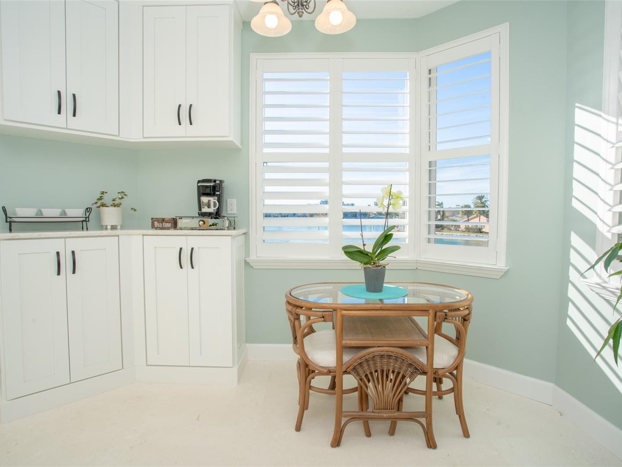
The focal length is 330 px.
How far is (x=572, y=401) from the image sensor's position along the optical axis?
6.52ft

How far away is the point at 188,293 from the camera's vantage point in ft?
7.72

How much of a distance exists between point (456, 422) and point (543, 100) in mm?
2095

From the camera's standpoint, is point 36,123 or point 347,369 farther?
point 36,123

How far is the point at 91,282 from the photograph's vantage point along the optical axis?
86.3 inches

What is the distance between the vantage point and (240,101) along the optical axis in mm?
2694

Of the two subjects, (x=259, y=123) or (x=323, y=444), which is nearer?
(x=323, y=444)

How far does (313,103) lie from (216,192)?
3.54ft

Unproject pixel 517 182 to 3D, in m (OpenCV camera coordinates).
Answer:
(1.41, -0.35, 2.26)

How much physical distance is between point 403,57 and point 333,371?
2447 millimetres

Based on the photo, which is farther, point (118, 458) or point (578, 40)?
point (578, 40)

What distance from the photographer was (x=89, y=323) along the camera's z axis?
2.19 m

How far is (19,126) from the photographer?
6.71 feet

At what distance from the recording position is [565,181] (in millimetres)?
2092

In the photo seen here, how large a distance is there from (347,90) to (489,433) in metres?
2.53

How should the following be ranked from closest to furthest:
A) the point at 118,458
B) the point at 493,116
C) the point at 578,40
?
the point at 118,458
the point at 578,40
the point at 493,116

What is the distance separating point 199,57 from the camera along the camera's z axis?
2376 millimetres

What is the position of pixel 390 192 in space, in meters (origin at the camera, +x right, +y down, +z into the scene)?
(0.45, -0.23, 1.88)

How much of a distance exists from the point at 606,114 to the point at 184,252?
2681 mm

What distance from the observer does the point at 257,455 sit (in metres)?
1.67

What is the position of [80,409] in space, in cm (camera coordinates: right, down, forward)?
(-145, 111, 205)

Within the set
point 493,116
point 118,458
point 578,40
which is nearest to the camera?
point 118,458

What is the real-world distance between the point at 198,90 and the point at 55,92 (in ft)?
2.93
